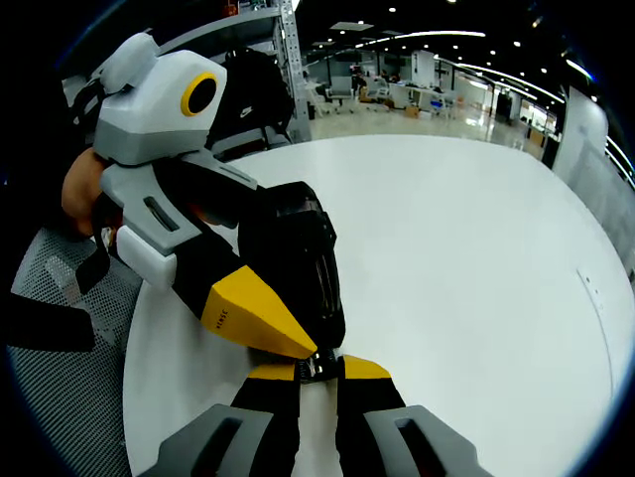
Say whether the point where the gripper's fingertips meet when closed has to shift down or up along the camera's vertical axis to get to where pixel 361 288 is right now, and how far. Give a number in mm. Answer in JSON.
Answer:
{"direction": "up", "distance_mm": 34}

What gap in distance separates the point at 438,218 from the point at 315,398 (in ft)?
0.702

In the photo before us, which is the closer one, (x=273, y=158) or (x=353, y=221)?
(x=353, y=221)

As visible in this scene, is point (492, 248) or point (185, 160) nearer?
point (185, 160)

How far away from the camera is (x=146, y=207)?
71 millimetres

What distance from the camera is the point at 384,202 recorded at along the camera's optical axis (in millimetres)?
234

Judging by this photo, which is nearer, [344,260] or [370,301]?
[370,301]

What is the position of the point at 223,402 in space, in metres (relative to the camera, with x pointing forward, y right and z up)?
(0.109, -0.068, -0.104)

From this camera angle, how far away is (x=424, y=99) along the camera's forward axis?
2.936m

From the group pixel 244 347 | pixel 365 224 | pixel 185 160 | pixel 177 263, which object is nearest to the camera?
pixel 177 263

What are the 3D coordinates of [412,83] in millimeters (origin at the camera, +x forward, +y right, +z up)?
(3015, 1923, 3562)

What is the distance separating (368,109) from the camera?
3.363 meters

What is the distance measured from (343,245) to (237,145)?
3.091 ft

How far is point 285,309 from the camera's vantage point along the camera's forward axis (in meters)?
0.084

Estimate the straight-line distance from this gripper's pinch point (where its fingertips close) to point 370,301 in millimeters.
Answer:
51

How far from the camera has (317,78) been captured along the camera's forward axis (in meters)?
3.609

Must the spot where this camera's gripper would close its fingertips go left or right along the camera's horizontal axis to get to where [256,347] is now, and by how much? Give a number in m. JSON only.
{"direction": "left", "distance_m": 0.031}

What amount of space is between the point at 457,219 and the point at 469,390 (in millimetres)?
184

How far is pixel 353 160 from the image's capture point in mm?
317

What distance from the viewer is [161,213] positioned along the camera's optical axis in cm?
7.7

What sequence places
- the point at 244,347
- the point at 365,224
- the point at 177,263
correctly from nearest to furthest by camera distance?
1. the point at 177,263
2. the point at 244,347
3. the point at 365,224

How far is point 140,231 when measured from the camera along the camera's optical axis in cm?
6.2

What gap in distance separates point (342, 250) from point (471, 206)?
0.635 feet

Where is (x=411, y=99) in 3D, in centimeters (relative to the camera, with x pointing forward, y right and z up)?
(309.8, 182.4, 309.5)

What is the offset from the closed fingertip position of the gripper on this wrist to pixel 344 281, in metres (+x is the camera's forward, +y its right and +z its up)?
(0.042, 0.016, 0.039)

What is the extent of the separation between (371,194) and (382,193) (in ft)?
0.048

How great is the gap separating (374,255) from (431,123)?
4018 mm
